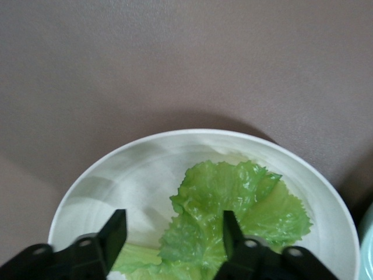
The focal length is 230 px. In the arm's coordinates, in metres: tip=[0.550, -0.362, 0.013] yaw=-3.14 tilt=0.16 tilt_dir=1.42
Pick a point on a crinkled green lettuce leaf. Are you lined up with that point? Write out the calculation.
Crinkled green lettuce leaf: at (239, 192)
Going straight down, the gripper lands at: (174, 227)
Offset right in the image ≈ 0.044 m
Offset up in the image ≈ 0.031 m
Image right, in the arm's axes = (cos(yaw), sin(yaw)) = (cos(-3.14), sin(-3.14)) = (-1.000, -0.002)
Image up, in the arm's axes = (-sin(yaw), cos(yaw)) = (0.002, -1.000)
Move = offset right × image right + offset up × image up = 0.044 × (-1.000, -0.002) + 0.031 × (0.002, -1.000) = (-0.044, -0.031) m
Goal = tip + move = (0.550, -0.362) + (-0.044, -0.031) = (0.506, -0.393) m
Length of the move = √((-0.044)² + (-0.031)²) = 0.054 m
Lined up (within 0.02 m)? 0.054 ≥ 0.02, so no
